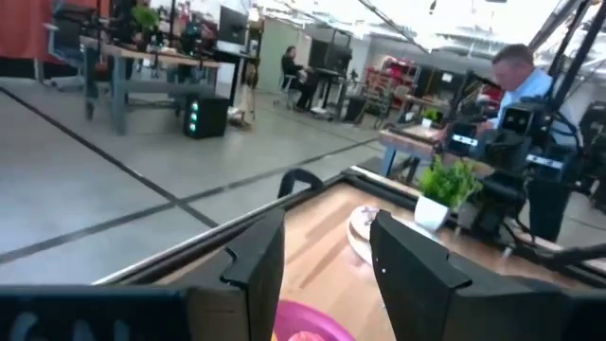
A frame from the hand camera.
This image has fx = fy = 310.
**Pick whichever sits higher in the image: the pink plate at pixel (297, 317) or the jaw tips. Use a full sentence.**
The jaw tips are higher in the image.

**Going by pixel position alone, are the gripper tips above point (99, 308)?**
Yes.

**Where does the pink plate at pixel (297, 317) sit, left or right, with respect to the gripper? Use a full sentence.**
Horizontally, the pink plate is offset from the gripper to the left.

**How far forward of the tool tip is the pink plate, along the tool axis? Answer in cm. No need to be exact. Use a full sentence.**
The pink plate lies ahead of the gripper tips, along the gripper axis, by 19 cm.

